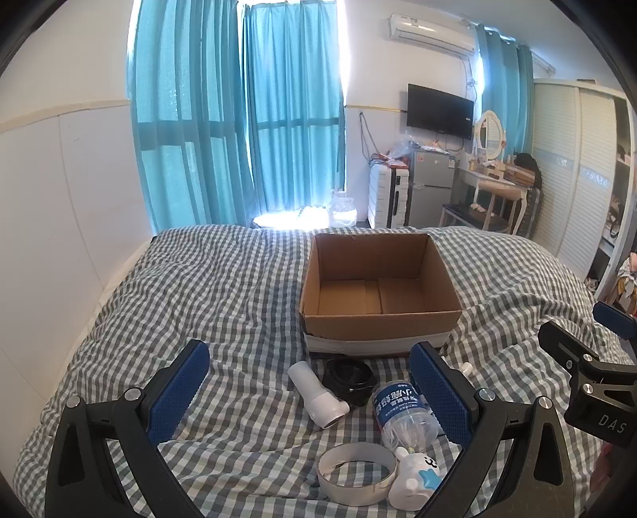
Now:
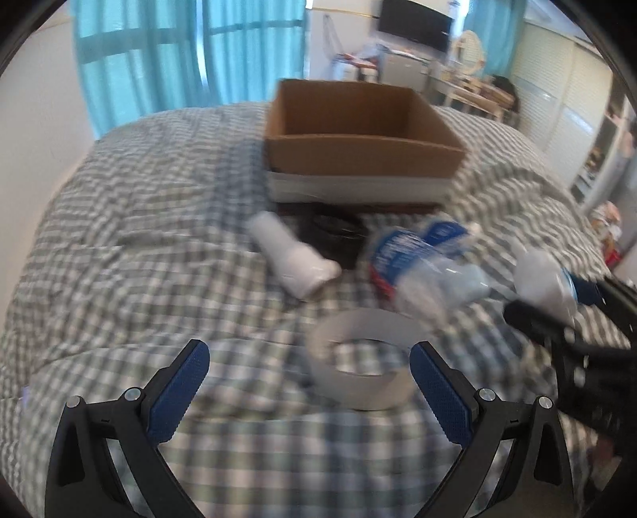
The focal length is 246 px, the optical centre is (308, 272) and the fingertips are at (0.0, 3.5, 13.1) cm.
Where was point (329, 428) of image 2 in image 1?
[322, 508]
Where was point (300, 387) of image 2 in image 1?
[311, 487]
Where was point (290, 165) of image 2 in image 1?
[319, 332]
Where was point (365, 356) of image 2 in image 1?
[357, 470]
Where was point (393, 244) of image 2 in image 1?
[390, 398]
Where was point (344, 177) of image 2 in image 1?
[361, 340]
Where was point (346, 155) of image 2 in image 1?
[361, 328]
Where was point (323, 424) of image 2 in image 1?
[319, 505]
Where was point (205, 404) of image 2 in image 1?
[250, 487]
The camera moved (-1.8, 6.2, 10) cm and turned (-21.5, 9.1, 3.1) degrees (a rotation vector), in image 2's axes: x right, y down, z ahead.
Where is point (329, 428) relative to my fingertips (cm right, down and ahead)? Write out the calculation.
Same point in image 1: (322, 508)
Lens distortion: too large to triangulate
Estimated depth ≈ 11.3 cm
Right of the camera ≈ 1.1 cm
Down from the camera ≈ 8.4 cm
From the fingertips = (right, down, depth) − fingertips = (1.1, 8.4, 11.3) − (0.0, 3.5, 13.1) = (1.1, 4.9, -1.8) cm
Would the fingertips close on that exact spot? no
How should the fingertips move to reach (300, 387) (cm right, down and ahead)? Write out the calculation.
Same point in image 1: (311, 487)
Lens distortion: too large to triangulate
Estimated depth ≈ 14.8 cm
Right of the camera ≈ -0.5 cm
Down from the camera ≈ 7.5 cm
From the fingertips = (right, down, depth) − fingertips = (-0.5, 7.5, 14.8) − (0.0, 3.5, 13.1) = (-0.5, 4.0, 1.7) cm
Would the fingertips close on that exact spot? no
